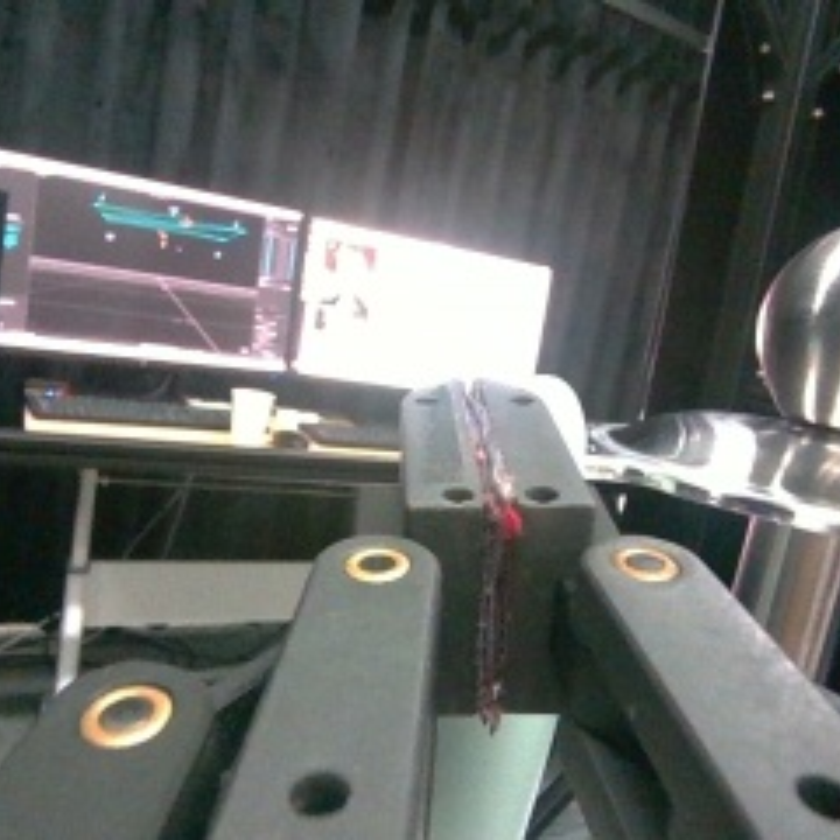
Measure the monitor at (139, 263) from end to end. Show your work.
Physical size ≈ 54.1 cm
Edges: (5, 248), (290, 280)
Size in pixels = √((290 − 5)² + (280 − 248)²) = 287 px
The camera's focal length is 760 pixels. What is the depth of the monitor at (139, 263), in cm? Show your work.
Distance from the camera = focal length × physical size ÷ size in pixels = 760 × 54.1 ÷ 287 = 143.3 cm
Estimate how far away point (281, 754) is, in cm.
5.2
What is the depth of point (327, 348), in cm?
167.9
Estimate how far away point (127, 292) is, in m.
1.473
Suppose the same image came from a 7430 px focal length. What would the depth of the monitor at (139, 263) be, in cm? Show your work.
Distance from the camera = focal length × physical size ÷ size in pixels = 7430 × 54.1 ÷ 287 = 1400.6 cm
